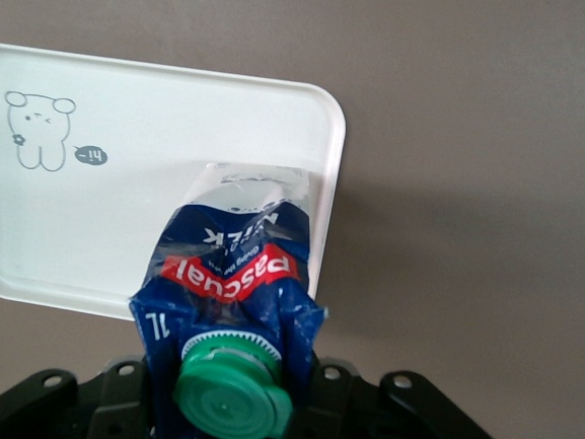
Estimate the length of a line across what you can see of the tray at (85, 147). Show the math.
Real span ≈ 22.6 cm
Opposite edges: (123, 317), (156, 65)
Apparent span = √((156 − 123)² + (317 − 65)²) = 254 px
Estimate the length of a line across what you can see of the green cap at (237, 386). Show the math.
Real span ≈ 2.8 cm
Opposite edges: (175, 386), (278, 386)
Apparent span = 278 − 175 = 103 px
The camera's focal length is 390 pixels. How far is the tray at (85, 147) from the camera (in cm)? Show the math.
Distance from the camera = focal length × real span ÷ apparent span = 390 × 22.6 ÷ 254 = 34.7 cm
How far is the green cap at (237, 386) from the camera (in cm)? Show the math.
Distance from the camera = focal length × real span ÷ apparent span = 390 × 2.8 ÷ 103 = 10.6 cm
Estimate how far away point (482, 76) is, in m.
0.291
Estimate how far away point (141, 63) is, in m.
0.305
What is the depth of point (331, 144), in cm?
30.8
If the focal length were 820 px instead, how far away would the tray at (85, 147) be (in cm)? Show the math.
Distance from the camera = focal length × real span ÷ apparent span = 820 × 22.6 ÷ 254 = 73.0 cm
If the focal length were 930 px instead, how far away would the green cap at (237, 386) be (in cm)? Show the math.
Distance from the camera = focal length × real span ÷ apparent span = 930 × 2.8 ÷ 103 = 25.3 cm
